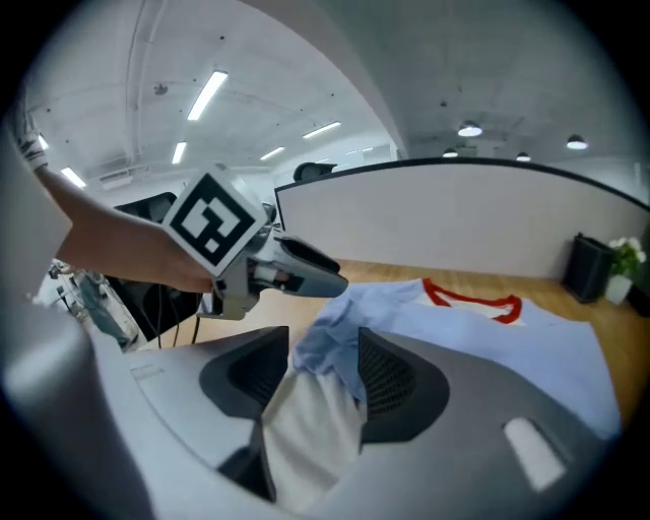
(1) Give the pixel coordinates of a bunched blue sleeve.
Solution: <330, 339>
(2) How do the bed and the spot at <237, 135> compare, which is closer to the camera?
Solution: Can't see any bed.
(3) Depth estimate for the spot at <302, 262>, please. I need it in cm. Number only.
Solution: 16.0
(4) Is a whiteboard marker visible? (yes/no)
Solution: No.
(5) Which has the larger distance to the camera, the spot at <283, 144> or the spot at <322, 214>?
Solution: spot at <283, 144>
